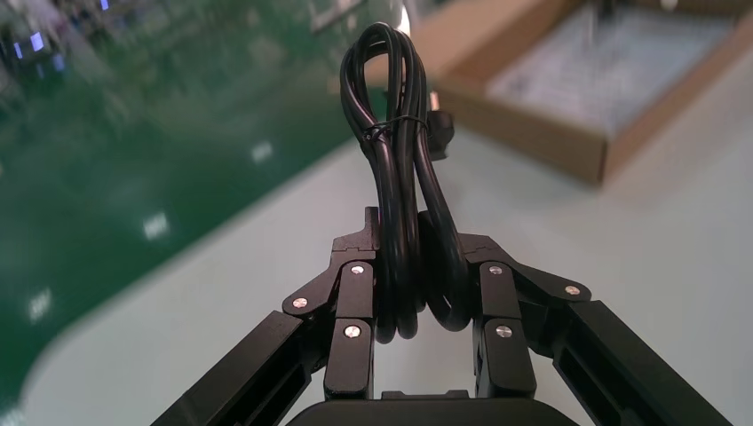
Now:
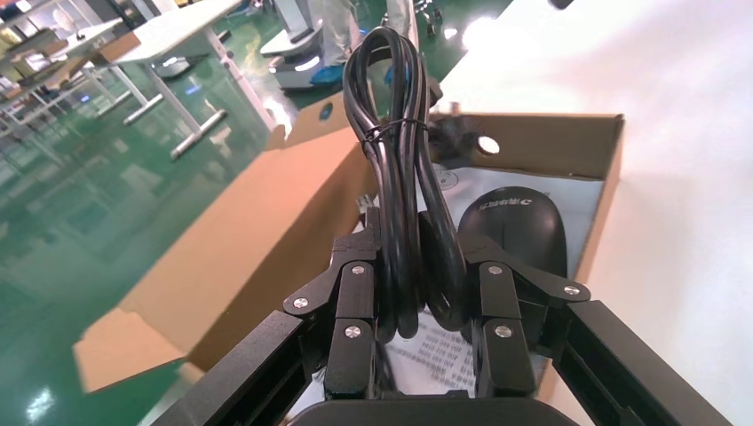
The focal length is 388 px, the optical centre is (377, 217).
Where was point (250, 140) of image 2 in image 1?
hidden
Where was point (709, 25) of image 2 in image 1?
out of view
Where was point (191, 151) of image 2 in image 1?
[323, 30]
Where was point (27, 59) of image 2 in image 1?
out of view
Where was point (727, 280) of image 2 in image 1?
out of view
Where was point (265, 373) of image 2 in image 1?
on the gripper
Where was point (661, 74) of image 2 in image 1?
out of view
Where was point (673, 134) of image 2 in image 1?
out of view
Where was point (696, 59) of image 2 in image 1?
out of view
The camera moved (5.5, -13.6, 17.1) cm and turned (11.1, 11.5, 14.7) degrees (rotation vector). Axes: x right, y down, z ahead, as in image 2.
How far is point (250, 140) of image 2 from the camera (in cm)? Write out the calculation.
In image 1: hidden, so can't triangulate
Depth ≈ 223.7 cm
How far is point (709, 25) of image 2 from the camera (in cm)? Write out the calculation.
In image 1: out of view, so can't triangulate
Depth ≈ 32.3 cm
